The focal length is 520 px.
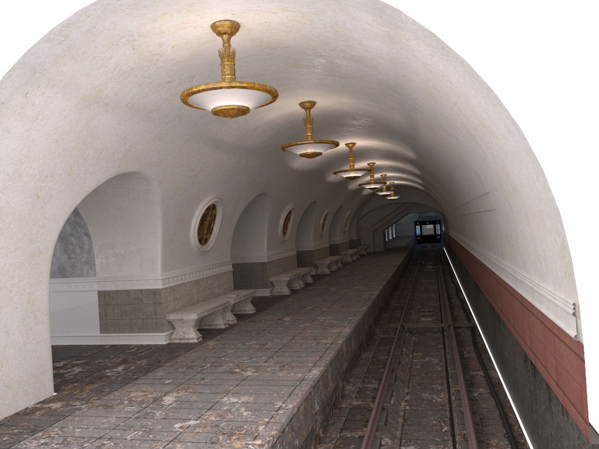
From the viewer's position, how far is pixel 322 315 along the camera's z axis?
10.9 metres

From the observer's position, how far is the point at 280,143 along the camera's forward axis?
37.0 ft

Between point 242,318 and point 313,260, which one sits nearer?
point 242,318

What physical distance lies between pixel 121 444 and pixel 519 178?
4.27m

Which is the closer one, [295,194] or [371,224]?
[295,194]

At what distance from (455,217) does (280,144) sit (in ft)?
31.5

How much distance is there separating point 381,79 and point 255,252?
30.3 feet

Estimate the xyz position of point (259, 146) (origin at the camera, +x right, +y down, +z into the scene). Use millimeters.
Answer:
(-822, -1603, 10646)

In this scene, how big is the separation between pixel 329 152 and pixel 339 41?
888 cm

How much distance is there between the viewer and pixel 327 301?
1297 cm

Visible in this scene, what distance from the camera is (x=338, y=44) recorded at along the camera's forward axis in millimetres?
5583

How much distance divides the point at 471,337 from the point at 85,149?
9748mm

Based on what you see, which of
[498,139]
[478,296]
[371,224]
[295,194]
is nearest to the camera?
[498,139]

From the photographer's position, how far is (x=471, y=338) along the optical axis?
12427 mm

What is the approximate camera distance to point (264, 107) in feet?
28.4

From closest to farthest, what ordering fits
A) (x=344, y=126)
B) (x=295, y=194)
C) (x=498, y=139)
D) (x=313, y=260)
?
(x=498, y=139)
(x=344, y=126)
(x=295, y=194)
(x=313, y=260)

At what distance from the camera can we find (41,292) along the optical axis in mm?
6311

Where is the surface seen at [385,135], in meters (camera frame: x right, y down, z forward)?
(1.93, -2.01, 11.67)

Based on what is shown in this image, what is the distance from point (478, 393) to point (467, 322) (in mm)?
6095

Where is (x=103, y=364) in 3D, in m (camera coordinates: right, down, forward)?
(-2.96, 2.12, 7.84)

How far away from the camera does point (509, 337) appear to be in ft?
25.9

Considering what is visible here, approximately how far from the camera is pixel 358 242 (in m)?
33.3

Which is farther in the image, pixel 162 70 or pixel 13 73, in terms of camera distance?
pixel 162 70
